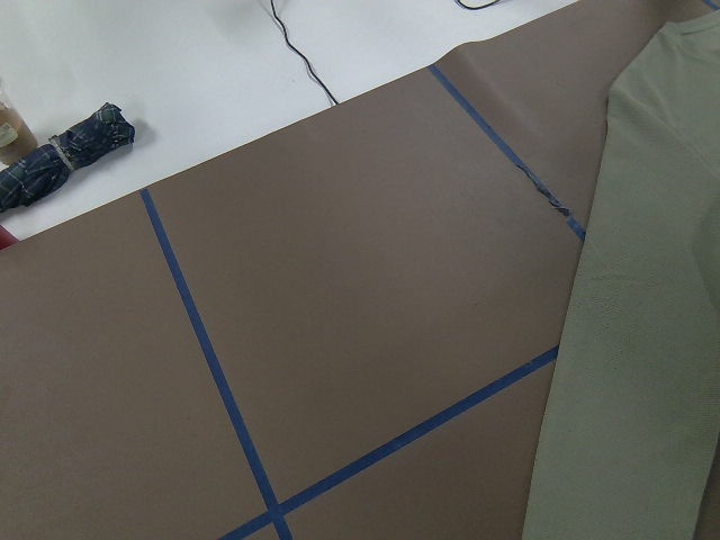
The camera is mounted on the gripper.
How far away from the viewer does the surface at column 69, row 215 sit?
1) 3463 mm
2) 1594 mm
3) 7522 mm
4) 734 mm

4)

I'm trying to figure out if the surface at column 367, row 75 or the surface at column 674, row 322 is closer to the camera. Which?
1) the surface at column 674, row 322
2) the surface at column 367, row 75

1)

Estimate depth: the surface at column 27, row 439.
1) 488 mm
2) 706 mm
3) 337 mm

1)

